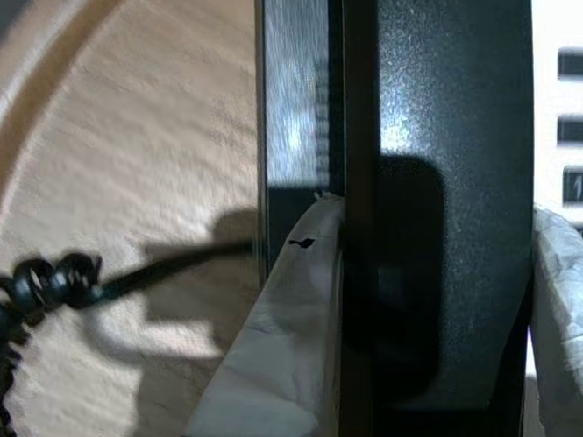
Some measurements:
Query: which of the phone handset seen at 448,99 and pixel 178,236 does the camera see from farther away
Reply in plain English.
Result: I'd go with pixel 178,236.
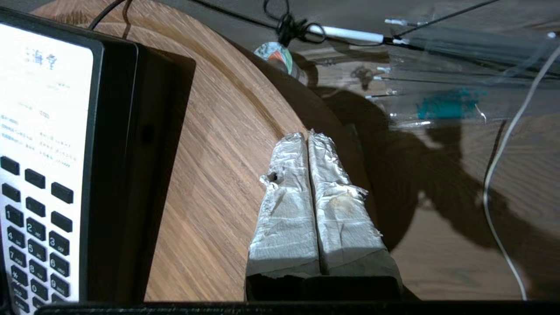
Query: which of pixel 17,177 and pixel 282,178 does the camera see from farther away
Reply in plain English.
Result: I'd go with pixel 17,177.
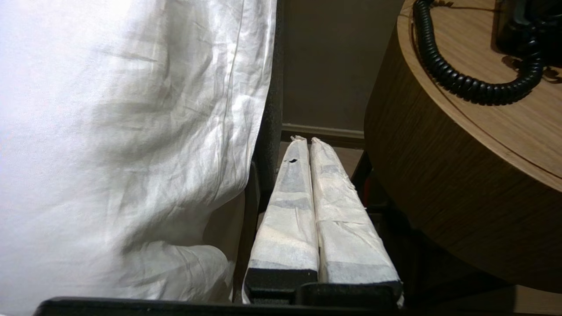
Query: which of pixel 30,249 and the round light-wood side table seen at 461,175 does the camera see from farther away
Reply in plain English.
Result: I'd go with the round light-wood side table seen at 461,175.
